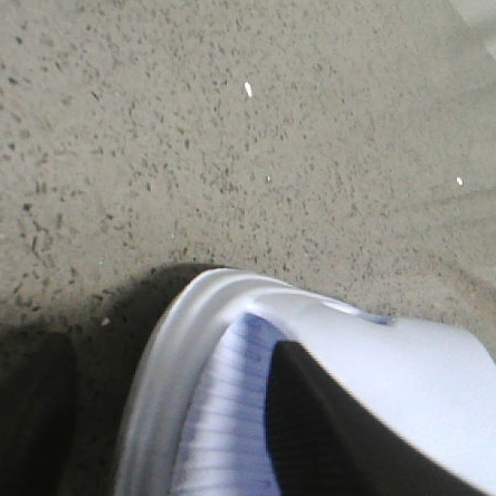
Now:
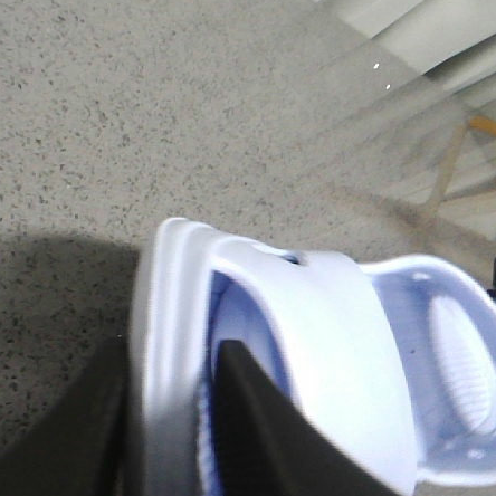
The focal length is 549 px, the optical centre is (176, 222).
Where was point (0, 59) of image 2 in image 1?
[269, 105]
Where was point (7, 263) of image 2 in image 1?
hidden
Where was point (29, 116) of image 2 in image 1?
[284, 171]
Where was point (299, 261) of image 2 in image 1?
moved
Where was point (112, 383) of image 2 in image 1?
on the gripper
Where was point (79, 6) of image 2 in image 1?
[333, 54]
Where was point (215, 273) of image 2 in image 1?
moved
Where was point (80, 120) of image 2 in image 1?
[321, 181]
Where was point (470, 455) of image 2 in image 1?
out of view
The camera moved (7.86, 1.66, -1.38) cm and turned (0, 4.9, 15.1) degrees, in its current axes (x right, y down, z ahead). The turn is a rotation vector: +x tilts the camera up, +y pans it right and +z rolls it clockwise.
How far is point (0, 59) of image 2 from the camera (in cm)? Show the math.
Same point in image 1: (269, 105)
Lens distortion: small
Without the rotation = (269, 105) rotated by (0, -4.9, -15.1) degrees = (189, 92)
Disparity in x = 189 − 0 = 189 px
Pixels from centre = 189 − 176 = 13 px
Depth = (focal length × move right − pixels from centre × move ahead) / disparity = (549 × 7.86 − 13 × (-1.38)) / 189 = (4315.14 − (-17.94)) / 189 = 4333.08 / 189 = 22.9 cm
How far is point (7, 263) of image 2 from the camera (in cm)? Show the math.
Same point in image 1: hidden, so can't triangulate
Estimated depth ≈ 19.8 cm
